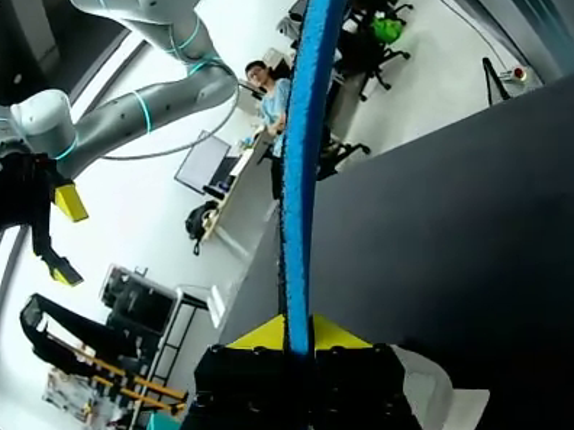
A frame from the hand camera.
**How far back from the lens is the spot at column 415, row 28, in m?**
2.56

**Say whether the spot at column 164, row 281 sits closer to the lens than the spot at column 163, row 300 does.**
No

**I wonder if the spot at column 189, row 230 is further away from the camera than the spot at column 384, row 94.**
Yes

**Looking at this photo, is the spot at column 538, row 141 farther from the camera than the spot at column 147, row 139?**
No

